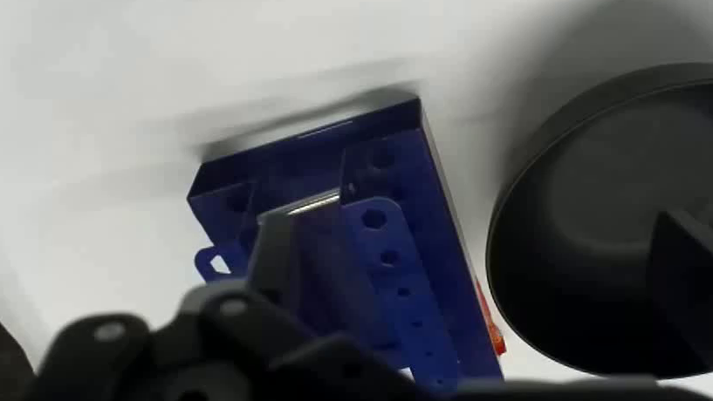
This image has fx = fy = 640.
What's the distance to pixel 455,68 from the camera position? Answer in a sentence. -> From where the picture was taken, pixel 455,68 is about 299 millimeters away.
Quick one: depth of pixel 543,77? Answer in a sentence. -> The camera depth at pixel 543,77 is 299 millimeters.
Depth of pixel 79,299 from the viewer? Answer in a sentence. -> The distance from the camera to pixel 79,299 is 377 millimeters.
closer to camera: pixel 425,245 or pixel 537,282? Answer in a sentence. -> Comparing how far pixel 425,245 and pixel 537,282 are from the camera, the nearer is pixel 425,245.
